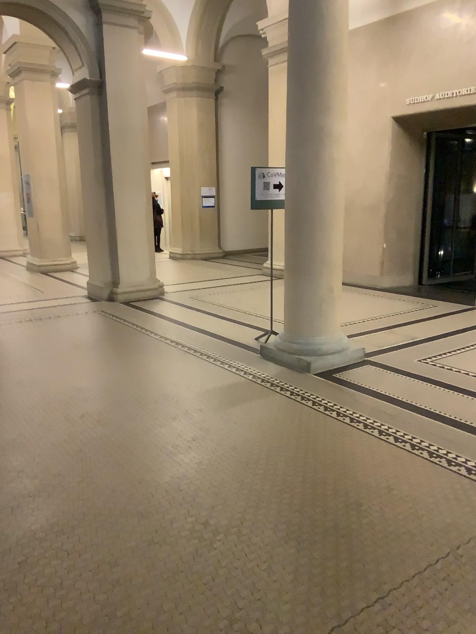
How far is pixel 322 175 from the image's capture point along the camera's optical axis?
450 centimetres

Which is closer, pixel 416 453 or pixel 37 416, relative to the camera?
pixel 416 453

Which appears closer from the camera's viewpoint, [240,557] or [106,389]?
[240,557]

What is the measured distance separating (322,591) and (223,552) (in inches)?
18.3

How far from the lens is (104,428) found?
355 centimetres

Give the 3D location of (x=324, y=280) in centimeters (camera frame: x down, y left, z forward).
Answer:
(-27, -79, 473)

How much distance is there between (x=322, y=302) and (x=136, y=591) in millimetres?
3159

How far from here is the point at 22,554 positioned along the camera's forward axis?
230 cm

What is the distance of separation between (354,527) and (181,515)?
833 mm

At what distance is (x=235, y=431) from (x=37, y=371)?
2142 millimetres

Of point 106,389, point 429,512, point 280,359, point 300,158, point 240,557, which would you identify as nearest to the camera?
point 240,557

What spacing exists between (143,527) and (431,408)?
228 cm

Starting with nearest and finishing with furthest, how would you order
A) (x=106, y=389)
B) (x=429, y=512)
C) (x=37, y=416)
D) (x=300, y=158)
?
(x=429, y=512), (x=37, y=416), (x=106, y=389), (x=300, y=158)

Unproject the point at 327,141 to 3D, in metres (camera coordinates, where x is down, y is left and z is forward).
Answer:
(-1.43, -0.76, 4.46)

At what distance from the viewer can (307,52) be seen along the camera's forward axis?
4.33m

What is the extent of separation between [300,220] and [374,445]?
2.22m

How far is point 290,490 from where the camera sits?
2.79 m

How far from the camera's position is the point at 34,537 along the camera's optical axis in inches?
95.2

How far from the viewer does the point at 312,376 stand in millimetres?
4527

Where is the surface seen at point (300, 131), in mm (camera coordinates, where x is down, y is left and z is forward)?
(-1534, -540, 4516)

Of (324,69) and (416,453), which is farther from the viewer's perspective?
(324,69)

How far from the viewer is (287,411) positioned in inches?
150

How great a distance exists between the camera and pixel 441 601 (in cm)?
201
